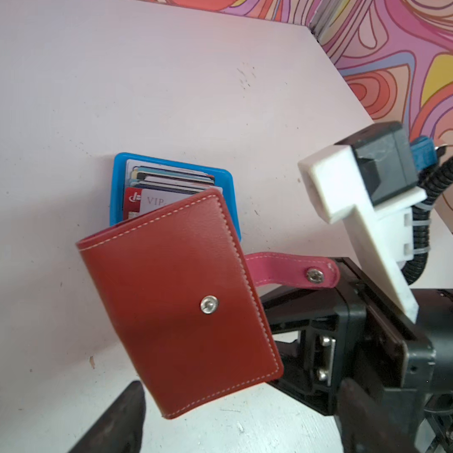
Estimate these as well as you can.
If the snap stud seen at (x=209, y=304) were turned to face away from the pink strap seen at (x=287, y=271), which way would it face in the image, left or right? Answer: left
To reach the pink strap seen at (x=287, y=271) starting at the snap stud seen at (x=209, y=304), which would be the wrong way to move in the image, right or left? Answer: left
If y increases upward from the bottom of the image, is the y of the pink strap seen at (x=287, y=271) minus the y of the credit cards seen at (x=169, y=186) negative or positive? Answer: negative
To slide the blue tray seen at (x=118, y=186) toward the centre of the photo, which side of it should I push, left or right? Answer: left
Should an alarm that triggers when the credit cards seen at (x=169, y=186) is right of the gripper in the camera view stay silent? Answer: yes
